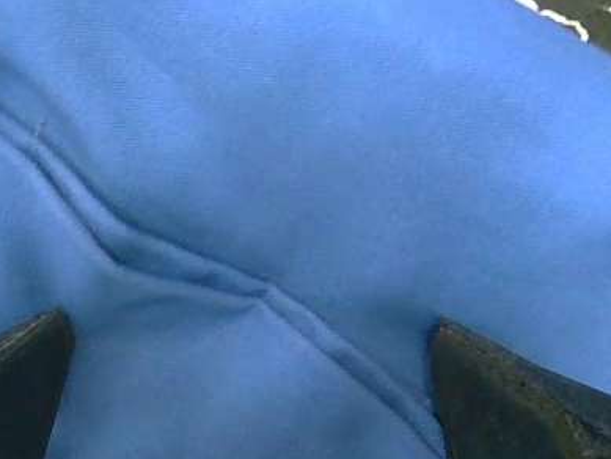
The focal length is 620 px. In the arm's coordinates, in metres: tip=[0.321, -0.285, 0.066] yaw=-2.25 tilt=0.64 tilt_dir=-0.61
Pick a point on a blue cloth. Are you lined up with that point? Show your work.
Blue cloth: at (198, 110)
Going straight down, the gripper lands at: (244, 330)
Gap right in the image ≈ -0.009 m
Gap up in the image ≈ 0.052 m
Image right, in the arm's axes = (cos(yaw), sin(yaw)) = (cos(-2.25), sin(-2.25)) = (-0.628, -0.778)
Image up, in the arm's axes = (-sin(yaw), cos(yaw)) = (0.778, -0.628)
Move = gap right × image right + gap up × image up = -0.009 × (-0.628, -0.778) + 0.052 × (0.778, -0.628) = (0.046, -0.026) m
Goal = tip + move = (0.321, -0.285) + (0.046, -0.026) = (0.367, -0.311) m
Distance to move = √(0.046² + (-0.026)²) = 0.053 m
Lined up (within 0.02 m)? 0.053 ≥ 0.02, so no
